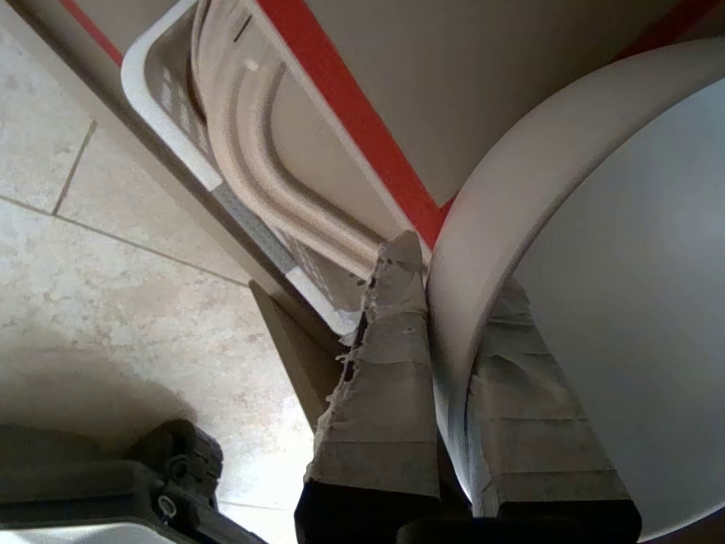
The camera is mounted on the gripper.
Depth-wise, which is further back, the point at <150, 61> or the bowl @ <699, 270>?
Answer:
In this photo, of the point at <150, 61> and the bowl @ <699, 270>, the more distant one is the point at <150, 61>.
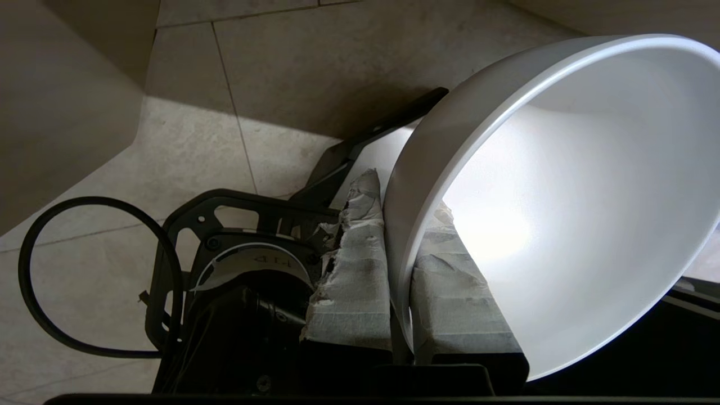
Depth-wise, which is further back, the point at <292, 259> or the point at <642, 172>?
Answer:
In this photo, of the point at <292, 259> and the point at <642, 172>, the more distant one is the point at <292, 259>.
